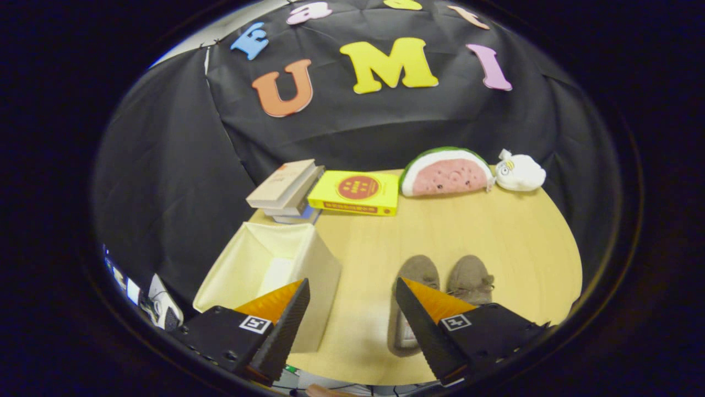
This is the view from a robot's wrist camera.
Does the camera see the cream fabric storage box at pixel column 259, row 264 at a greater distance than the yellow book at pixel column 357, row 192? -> No.
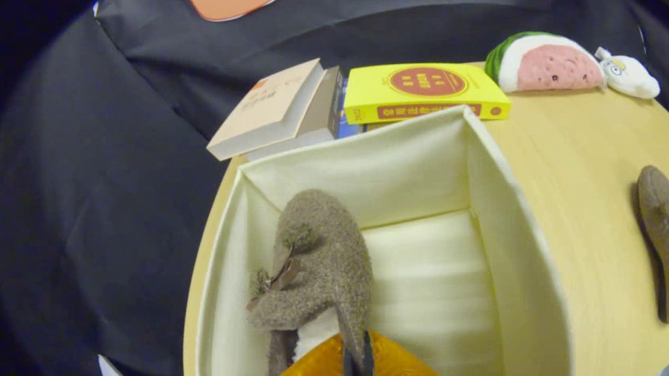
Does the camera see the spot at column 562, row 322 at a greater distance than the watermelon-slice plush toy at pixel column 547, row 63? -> No.
